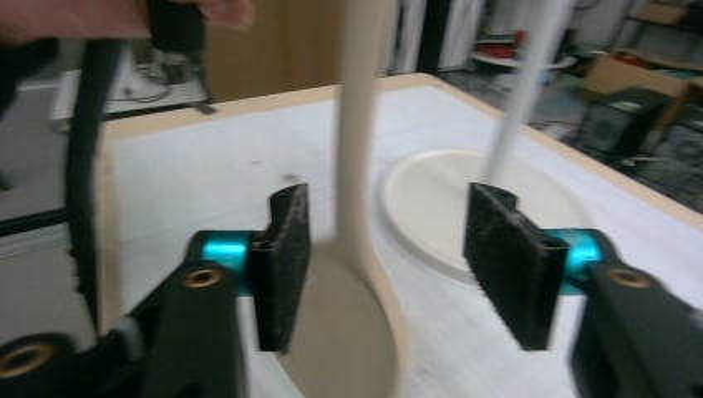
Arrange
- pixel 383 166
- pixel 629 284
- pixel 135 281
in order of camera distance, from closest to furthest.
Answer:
pixel 629 284
pixel 135 281
pixel 383 166

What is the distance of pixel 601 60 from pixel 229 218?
266.1 cm

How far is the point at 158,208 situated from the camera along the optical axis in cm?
34.4

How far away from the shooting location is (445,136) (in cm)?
48.9

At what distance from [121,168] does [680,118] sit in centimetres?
176.7

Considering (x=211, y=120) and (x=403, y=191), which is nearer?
(x=403, y=191)

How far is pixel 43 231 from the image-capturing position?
112.2cm

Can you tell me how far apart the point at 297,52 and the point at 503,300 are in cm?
183.1

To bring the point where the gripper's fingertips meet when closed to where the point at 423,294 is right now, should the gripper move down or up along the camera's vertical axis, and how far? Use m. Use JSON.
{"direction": "down", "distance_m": 0.065}

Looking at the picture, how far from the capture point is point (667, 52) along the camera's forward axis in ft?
7.923

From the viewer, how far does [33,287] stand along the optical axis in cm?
96.2

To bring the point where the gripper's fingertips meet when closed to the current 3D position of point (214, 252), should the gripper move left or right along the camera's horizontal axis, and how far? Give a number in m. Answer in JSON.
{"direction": "left", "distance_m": 0.039}

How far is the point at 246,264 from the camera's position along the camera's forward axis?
3.04 inches

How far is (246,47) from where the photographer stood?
161.5 centimetres

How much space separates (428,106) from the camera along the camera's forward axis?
1.863 ft

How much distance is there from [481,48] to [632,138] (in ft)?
5.077

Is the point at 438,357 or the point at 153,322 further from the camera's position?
the point at 438,357

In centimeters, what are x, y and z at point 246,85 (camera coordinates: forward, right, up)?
(171.3, -49.6, 54.7)

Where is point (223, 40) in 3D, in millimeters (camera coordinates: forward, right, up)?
(1556, -553, 693)

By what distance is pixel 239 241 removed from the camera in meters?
0.081

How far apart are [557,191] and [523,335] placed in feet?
1.152

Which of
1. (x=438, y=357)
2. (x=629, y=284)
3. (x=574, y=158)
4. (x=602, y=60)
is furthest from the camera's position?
(x=602, y=60)

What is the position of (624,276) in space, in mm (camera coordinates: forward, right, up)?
(68, 52, -14)

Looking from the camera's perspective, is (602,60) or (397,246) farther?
(602,60)

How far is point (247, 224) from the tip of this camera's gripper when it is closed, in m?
0.243

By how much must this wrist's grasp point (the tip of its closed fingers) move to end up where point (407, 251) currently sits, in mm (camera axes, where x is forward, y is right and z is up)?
(202, 41, -37)

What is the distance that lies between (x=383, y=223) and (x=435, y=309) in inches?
3.92
